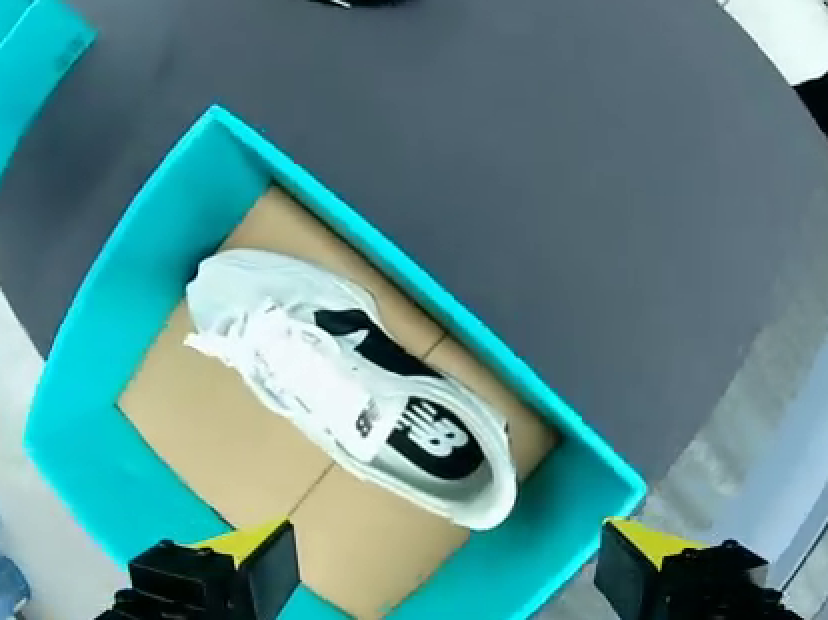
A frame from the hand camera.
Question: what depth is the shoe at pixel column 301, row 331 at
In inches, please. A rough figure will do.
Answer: 10 inches

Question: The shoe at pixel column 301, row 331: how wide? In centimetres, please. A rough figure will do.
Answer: 8 centimetres

